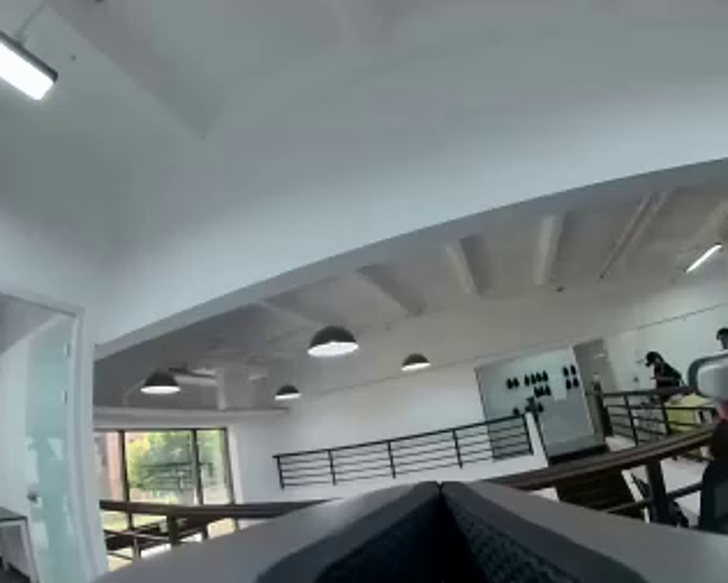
Depth to the spot at pixel (142, 297), please. Use a full sentence.
In camera coordinates, the spot at pixel (142, 297) has a depth of 2.27 meters.
Is the camera more than 3 meters away from the spot at pixel (514, 47)? Write 1 for yes and 0 for no.
0
Estimate depth: the spot at pixel (280, 232). Use a full sentence.
Relative to the camera, the spot at pixel (280, 232) sits at a depth of 1.90 meters.
Please report the distance between the lens and the spot at pixel (585, 167). Use a full sentence.
From the viewpoint of this photo, the spot at pixel (585, 167) is 1.31 meters away.
If I'm looking through this camera, how far away is the spot at pixel (160, 283)? Use a full sentence.
The picture puts the spot at pixel (160, 283) at a depth of 2.22 meters.
I'd like to know the distance between the spot at pixel (160, 283) and the spot at pixel (338, 399). Use a full sentence.
The actual distance between the spot at pixel (160, 283) and the spot at pixel (338, 399) is close to 5.14 meters.
The spot at pixel (676, 167) and the spot at pixel (585, 167): distance? Reply in plain English.
Straight-line distance, the spot at pixel (676, 167) to the spot at pixel (585, 167): 0.44 meters.
